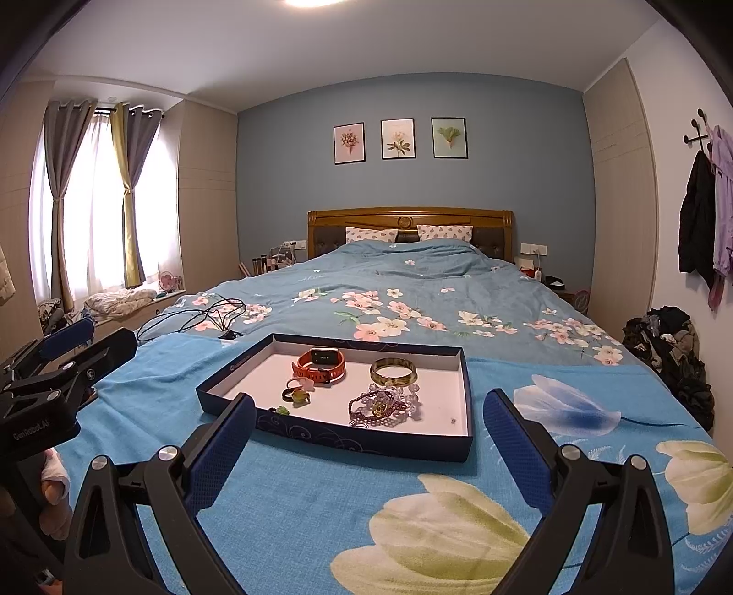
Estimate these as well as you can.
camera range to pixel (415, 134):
2.05 m.
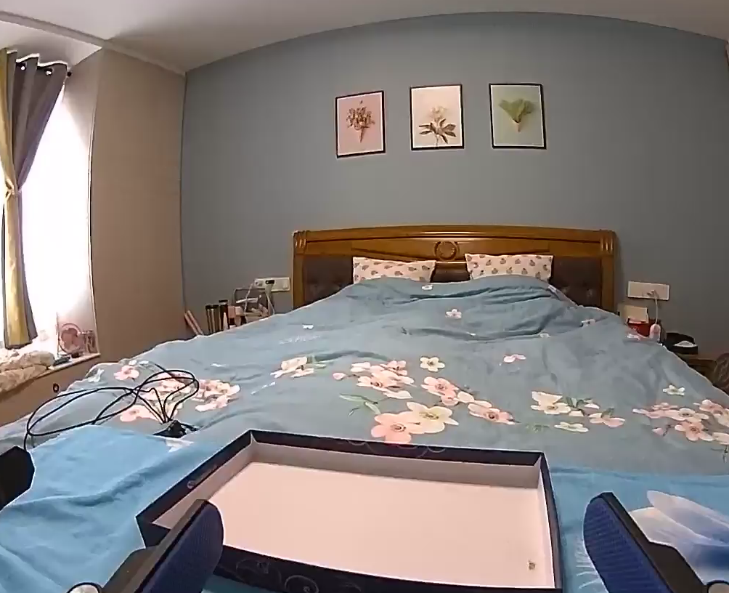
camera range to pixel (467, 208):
2.39 m.
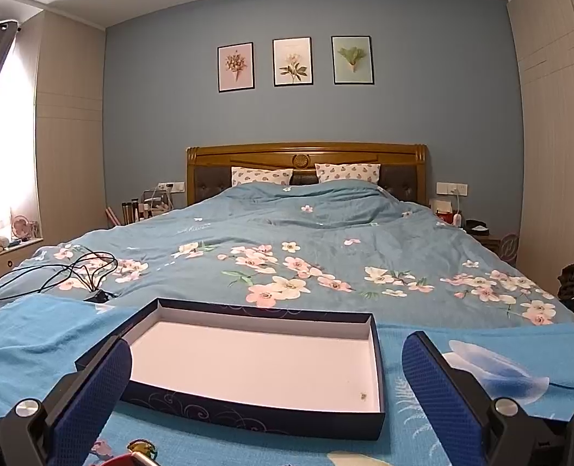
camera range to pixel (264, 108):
2.42 m.
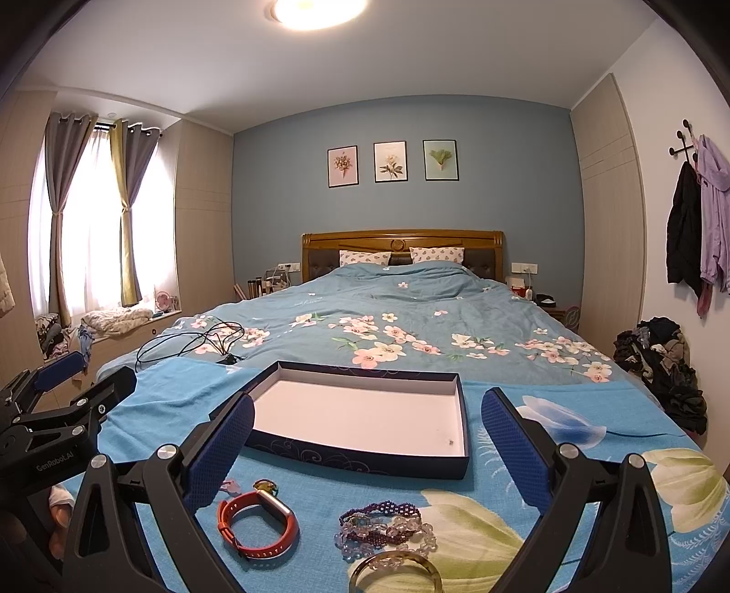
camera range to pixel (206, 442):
0.07 m.
